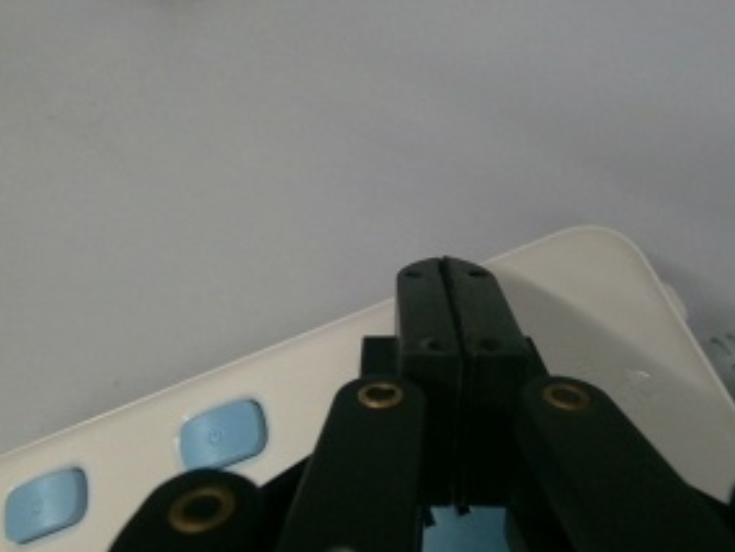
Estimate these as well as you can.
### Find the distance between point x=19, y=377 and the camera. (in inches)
6.8 in

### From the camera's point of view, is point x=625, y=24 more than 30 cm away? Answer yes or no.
No

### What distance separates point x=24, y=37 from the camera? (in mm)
243 mm

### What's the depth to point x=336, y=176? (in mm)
167 mm

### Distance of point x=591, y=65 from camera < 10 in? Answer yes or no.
Yes

